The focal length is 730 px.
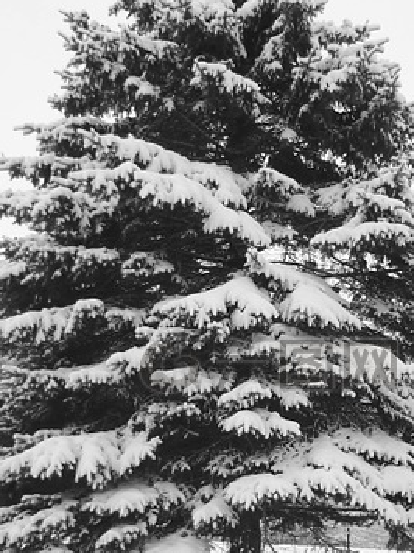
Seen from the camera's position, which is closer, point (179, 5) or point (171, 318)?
point (171, 318)

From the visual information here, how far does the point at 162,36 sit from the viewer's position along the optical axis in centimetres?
937

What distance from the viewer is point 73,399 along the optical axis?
26.7ft

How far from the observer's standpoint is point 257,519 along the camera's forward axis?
756 cm

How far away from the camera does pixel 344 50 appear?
8.50 m

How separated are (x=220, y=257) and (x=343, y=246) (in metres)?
1.67

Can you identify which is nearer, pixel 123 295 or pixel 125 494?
pixel 125 494

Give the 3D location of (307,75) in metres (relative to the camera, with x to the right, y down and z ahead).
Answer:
(1.17, -2.30, 8.68)

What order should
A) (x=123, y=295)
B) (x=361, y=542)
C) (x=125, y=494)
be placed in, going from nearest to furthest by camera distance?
(x=125, y=494), (x=123, y=295), (x=361, y=542)

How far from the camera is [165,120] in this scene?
30.8 ft

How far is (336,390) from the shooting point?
7.52m

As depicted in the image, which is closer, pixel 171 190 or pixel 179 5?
pixel 171 190

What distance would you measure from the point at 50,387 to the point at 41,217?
1797mm

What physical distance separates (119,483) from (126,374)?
43.5 inches

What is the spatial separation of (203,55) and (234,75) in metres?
0.87

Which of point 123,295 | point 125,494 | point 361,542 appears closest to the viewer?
point 125,494

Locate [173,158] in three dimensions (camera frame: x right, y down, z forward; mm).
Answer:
(-351, -1257, 8124)

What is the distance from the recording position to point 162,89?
936 cm

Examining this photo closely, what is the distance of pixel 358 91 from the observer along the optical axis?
27.5 feet

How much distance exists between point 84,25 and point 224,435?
507 centimetres

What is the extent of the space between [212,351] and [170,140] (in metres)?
3.24

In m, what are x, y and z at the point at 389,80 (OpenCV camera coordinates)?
(2.10, -2.23, 8.53)

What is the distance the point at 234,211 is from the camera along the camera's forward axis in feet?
25.5
